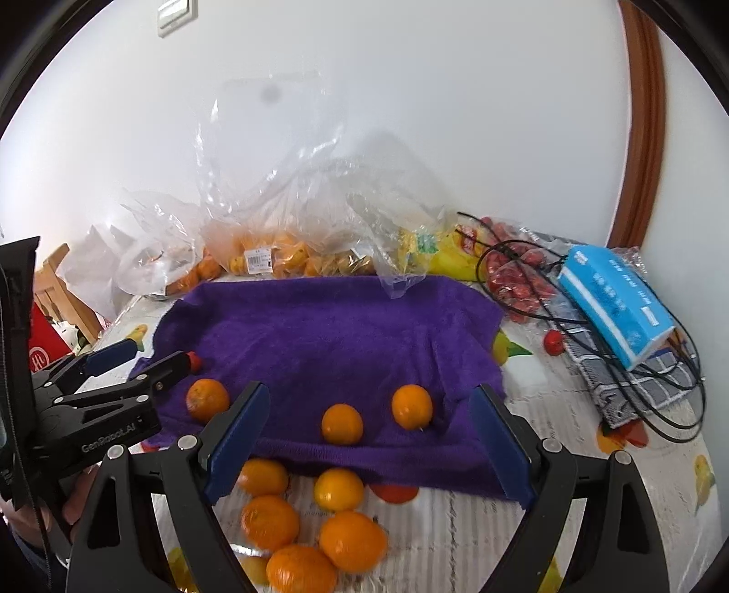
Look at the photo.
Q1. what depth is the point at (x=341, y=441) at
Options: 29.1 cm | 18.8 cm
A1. 18.8 cm

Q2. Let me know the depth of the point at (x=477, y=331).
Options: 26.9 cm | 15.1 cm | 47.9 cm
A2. 26.9 cm

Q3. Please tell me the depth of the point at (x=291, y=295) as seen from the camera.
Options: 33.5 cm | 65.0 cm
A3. 33.5 cm

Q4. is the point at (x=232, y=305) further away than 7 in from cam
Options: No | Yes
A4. Yes

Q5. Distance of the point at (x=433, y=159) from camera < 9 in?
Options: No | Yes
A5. No

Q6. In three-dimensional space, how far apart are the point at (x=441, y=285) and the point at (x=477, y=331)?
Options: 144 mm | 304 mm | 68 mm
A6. 68 mm

